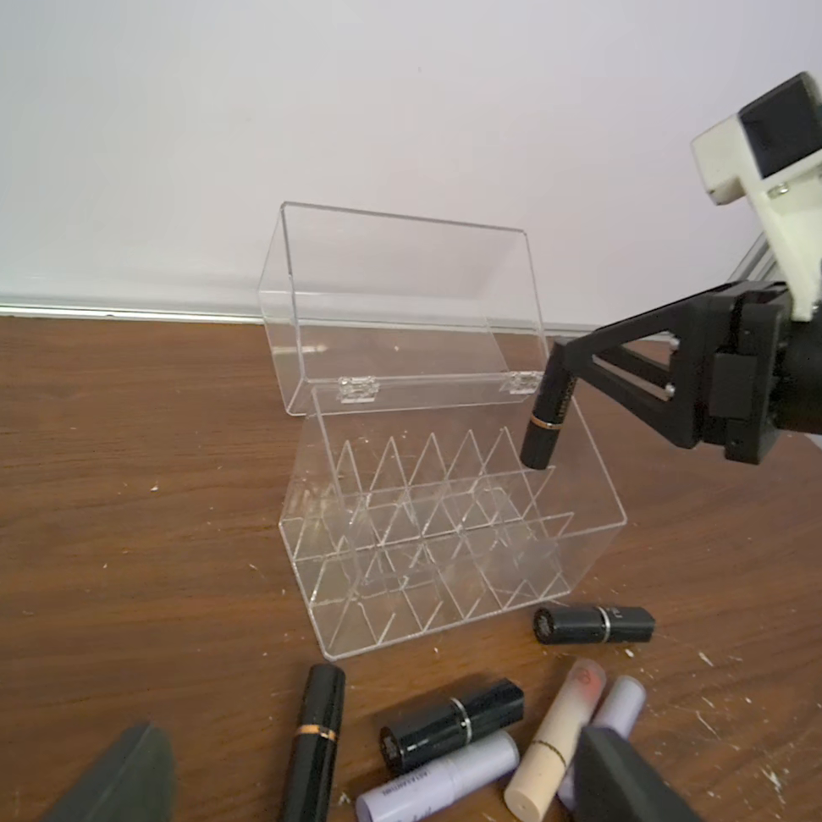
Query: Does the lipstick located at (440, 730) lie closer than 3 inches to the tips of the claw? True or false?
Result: False
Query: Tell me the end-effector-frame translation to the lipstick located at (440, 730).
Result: Right by 1.4 inches / down by 6.2 inches / forward by 4.5 inches
